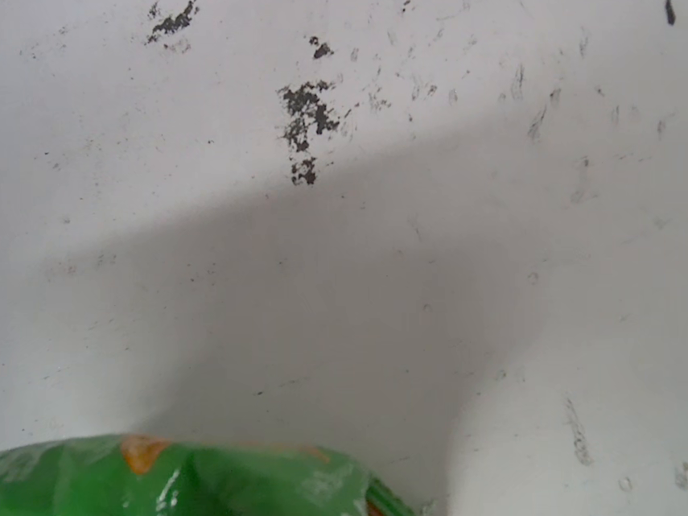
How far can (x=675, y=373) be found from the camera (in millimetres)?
180

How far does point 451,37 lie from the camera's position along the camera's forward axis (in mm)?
243

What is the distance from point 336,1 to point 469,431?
18.8cm

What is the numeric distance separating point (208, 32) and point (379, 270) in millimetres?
144

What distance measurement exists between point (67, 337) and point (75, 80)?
0.125m

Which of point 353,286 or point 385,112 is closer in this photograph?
point 353,286

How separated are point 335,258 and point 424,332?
4.6cm

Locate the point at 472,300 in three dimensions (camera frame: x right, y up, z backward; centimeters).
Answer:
(4.9, -1.6, -20.4)

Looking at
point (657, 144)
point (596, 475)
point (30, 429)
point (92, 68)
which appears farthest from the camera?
point (92, 68)

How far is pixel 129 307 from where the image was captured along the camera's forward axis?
0.238 meters

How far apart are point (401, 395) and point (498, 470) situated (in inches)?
1.66

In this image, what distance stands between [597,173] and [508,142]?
0.116ft

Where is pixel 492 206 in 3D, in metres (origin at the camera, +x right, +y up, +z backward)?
(0.058, 0.018, -0.215)

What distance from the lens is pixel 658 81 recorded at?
215 millimetres

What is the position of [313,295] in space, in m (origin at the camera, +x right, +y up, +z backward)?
(-0.012, -0.015, -0.220)

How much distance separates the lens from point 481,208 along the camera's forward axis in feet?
0.706

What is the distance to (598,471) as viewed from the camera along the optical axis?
0.576ft

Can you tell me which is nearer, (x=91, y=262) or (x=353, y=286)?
(x=353, y=286)

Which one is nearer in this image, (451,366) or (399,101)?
(451,366)

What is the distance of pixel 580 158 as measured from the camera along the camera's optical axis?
21.3cm

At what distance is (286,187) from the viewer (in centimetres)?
23.9

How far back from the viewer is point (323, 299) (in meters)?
0.218

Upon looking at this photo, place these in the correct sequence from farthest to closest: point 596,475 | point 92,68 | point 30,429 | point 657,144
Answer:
point 92,68
point 30,429
point 657,144
point 596,475
